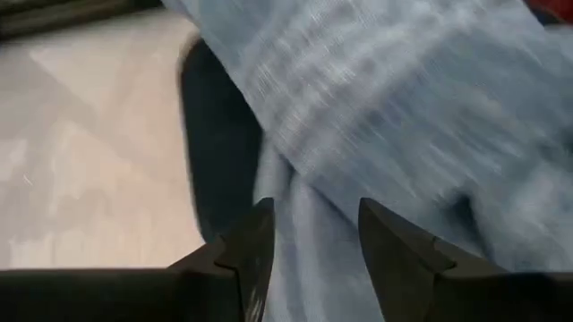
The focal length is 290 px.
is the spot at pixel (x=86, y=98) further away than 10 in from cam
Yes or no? yes
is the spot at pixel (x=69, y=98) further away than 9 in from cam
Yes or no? yes
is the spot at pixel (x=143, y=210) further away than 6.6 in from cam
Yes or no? yes
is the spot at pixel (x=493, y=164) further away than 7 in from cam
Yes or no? no
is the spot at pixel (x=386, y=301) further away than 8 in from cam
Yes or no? no
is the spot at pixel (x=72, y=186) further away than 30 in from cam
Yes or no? no
